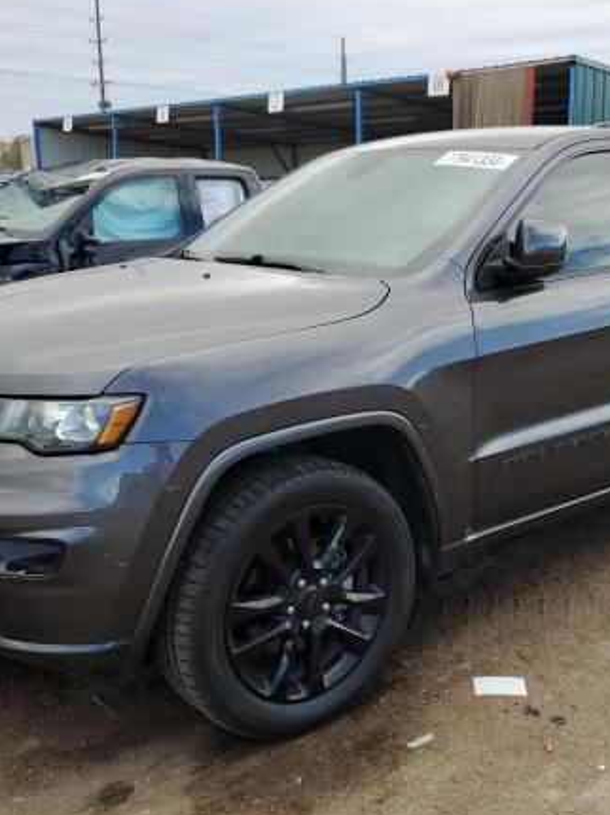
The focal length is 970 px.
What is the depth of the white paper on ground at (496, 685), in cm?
326.9
